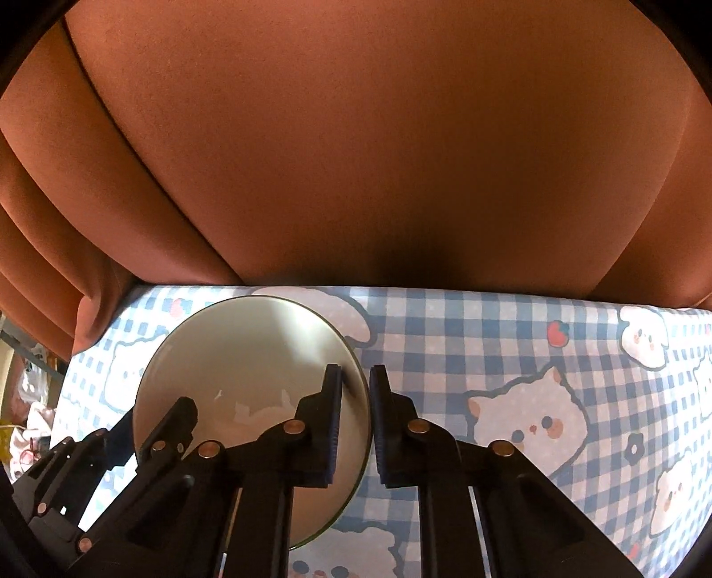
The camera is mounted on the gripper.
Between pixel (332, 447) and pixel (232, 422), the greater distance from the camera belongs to pixel (232, 422).
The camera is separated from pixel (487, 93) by 8.0 centimetres.
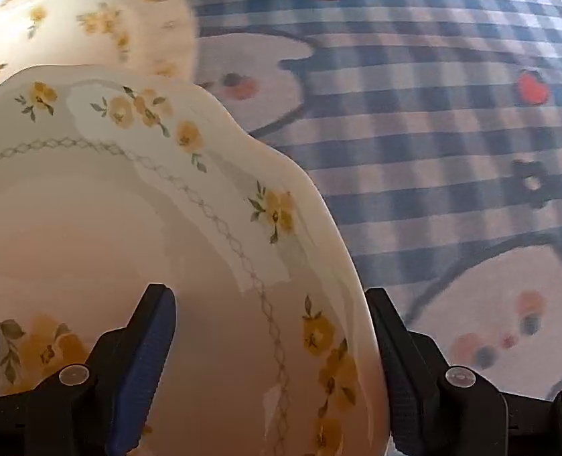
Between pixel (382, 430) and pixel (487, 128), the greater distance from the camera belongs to pixel (487, 128).
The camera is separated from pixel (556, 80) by 20.4 centimetres.
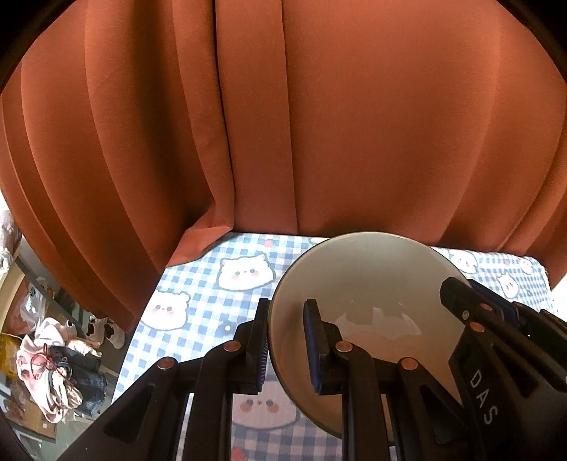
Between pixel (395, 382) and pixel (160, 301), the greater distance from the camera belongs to pixel (160, 301).
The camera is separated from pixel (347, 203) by 39.0 centimetres.
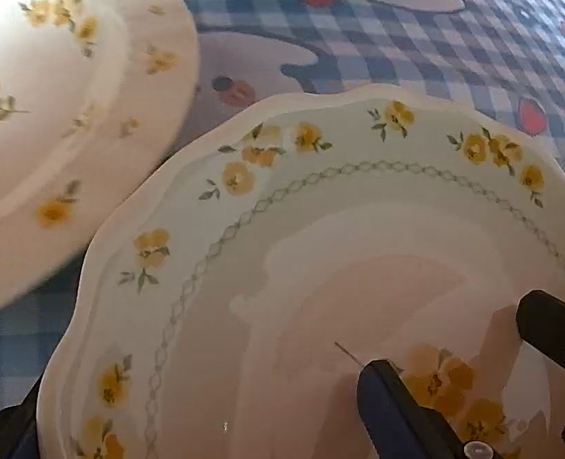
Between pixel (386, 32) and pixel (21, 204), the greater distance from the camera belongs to pixel (386, 32).
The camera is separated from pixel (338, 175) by 13.7 centimetres.
